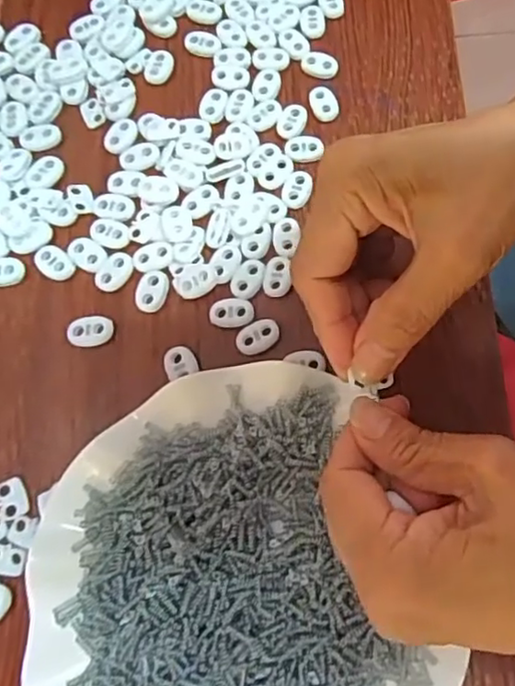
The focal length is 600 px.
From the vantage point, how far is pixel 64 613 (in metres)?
0.308

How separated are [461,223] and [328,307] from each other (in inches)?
2.34

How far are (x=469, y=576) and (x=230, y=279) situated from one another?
201 mm

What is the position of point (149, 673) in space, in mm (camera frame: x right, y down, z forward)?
(-38, 134, 293)

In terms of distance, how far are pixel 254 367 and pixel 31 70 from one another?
0.776ft

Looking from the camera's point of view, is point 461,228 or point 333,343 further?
point 333,343

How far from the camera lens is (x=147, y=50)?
0.377m

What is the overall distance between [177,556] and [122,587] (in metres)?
0.025

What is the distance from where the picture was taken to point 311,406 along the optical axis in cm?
29.8

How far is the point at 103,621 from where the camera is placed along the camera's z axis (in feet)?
0.988

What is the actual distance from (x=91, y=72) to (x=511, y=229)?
0.943ft

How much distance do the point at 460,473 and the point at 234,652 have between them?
0.463 ft

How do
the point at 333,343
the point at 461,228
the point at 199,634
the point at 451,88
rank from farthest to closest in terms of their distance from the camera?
the point at 451,88 → the point at 199,634 → the point at 333,343 → the point at 461,228

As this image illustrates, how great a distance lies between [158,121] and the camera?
36.0 cm

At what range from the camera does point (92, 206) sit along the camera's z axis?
0.362 meters

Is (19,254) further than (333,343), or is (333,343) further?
(19,254)

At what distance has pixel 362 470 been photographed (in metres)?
0.221

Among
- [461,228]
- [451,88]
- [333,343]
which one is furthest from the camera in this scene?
[451,88]

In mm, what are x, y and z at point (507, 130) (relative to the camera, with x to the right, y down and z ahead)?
(93, -80, 201)

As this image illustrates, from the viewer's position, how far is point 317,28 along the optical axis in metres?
0.356

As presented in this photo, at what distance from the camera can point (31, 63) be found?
0.389 m

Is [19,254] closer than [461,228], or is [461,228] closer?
[461,228]

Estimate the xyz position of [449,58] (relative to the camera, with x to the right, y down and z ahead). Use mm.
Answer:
(119, -178, 337)
